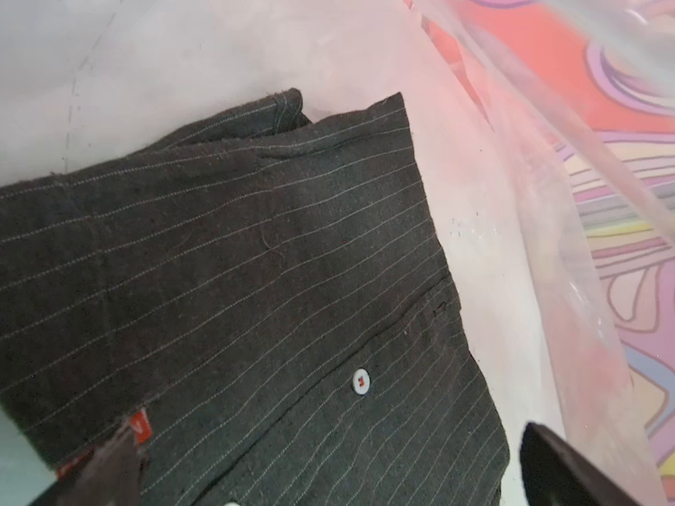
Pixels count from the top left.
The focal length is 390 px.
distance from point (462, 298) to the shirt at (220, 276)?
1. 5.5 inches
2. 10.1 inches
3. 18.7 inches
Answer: 2. 10.1 inches
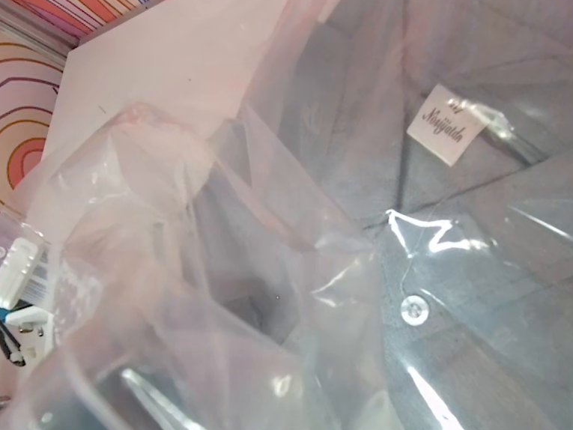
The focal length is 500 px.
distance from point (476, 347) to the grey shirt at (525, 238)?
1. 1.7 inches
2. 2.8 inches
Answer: 1. 1.7 inches
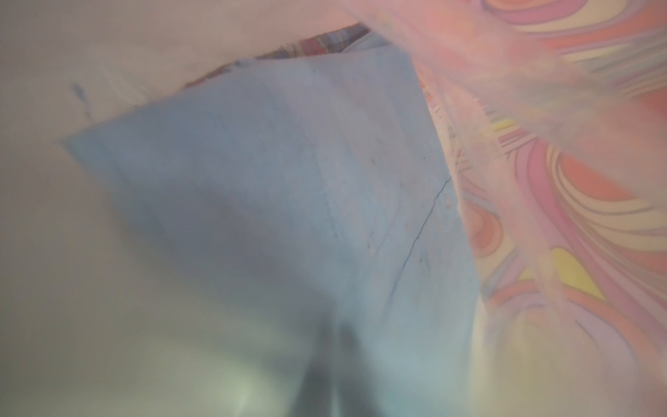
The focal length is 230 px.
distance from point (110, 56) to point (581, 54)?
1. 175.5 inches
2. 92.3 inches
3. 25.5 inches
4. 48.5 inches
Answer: 3. 25.5 inches
